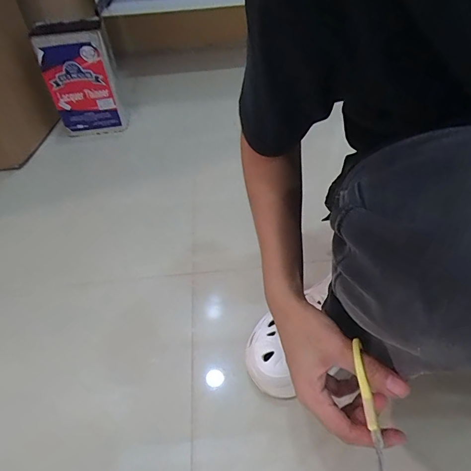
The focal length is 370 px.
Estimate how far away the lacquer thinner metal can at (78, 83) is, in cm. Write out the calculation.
Endpoints: (63, 21), (97, 133)
True span ≈ 27.9 cm
Apparent span = √((97 − 63)² + (133 − 21)²) = 117 px
Depth = focal length × true span / apparent span = 370 × 27.9 / 117 = 88.2 cm
